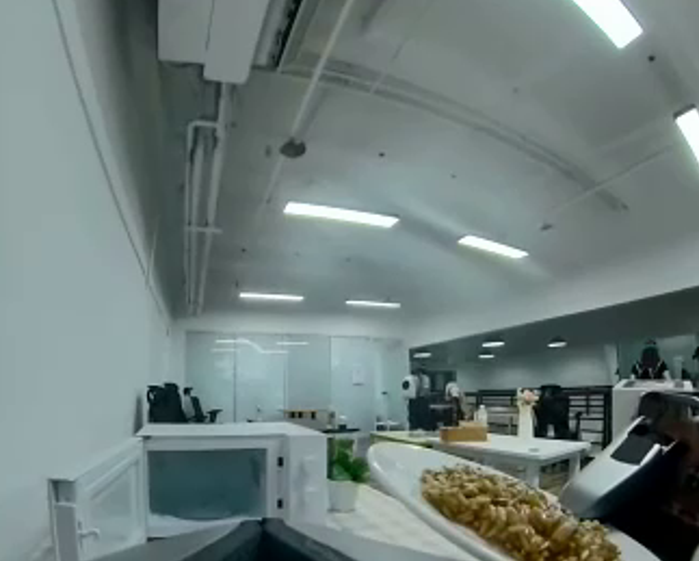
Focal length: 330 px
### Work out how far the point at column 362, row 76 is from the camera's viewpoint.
2.45 metres

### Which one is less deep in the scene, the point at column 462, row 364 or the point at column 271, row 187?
The point at column 271, row 187

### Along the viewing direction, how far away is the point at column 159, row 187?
3.18 metres

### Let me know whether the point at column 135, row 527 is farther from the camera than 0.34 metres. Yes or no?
Yes

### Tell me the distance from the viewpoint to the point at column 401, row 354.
5.81 metres

